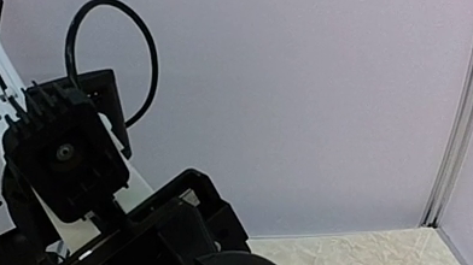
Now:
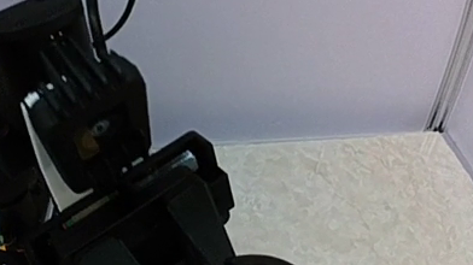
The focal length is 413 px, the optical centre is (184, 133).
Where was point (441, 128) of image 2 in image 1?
[435, 224]
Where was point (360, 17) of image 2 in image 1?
[359, 119]
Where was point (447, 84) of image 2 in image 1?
[441, 181]
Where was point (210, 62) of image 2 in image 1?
[217, 158]
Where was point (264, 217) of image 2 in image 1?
out of view
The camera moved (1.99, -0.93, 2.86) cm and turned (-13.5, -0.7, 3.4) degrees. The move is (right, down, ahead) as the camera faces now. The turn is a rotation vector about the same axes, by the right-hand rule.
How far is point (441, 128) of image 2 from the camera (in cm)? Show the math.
In image 1: (435, 224)
Lens distortion: too large to triangulate
Estimated depth ≈ 74.8 cm
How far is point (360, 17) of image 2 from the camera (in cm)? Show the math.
In image 1: (359, 119)
Lens distortion: too large to triangulate
Estimated depth ≈ 61.9 cm
